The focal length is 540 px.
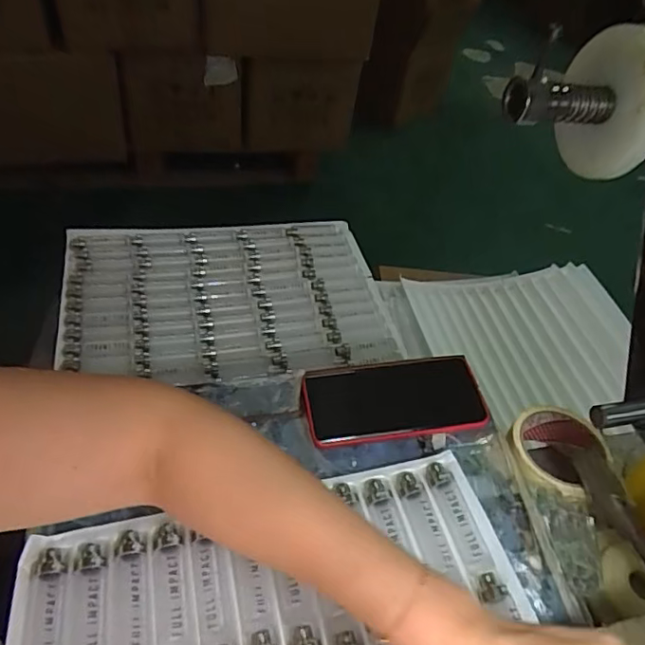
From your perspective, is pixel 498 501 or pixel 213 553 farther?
pixel 498 501

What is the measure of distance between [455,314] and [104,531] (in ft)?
2.47

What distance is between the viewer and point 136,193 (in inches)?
73.10

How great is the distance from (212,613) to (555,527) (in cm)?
28.4

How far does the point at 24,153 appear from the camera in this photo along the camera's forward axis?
5.324 ft

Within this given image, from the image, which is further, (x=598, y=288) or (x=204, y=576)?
(x=598, y=288)

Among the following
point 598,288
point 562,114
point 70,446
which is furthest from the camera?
point 598,288

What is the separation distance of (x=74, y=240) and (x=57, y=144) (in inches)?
38.74

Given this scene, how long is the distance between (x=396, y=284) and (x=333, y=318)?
36.7 cm

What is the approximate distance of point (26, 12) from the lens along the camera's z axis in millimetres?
1264

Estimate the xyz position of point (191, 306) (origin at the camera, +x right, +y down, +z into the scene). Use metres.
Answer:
(-0.193, -0.023, 0.792)

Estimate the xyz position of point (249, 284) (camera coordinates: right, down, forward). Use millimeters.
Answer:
(-112, -59, 834)

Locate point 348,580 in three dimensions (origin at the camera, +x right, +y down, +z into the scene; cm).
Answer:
(1.3, 12.7, 26.5)

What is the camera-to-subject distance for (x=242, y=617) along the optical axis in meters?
0.36

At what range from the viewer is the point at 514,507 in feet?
1.43

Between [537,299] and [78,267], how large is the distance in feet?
2.65

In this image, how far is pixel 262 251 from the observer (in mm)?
895

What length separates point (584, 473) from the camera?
0.46 m

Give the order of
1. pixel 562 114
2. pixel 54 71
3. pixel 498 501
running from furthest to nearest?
pixel 54 71
pixel 498 501
pixel 562 114

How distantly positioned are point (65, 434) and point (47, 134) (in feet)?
5.30

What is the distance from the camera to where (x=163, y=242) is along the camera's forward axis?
34.39 inches

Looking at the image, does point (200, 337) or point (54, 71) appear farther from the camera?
point (54, 71)

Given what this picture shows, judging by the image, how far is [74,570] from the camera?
1.222 ft
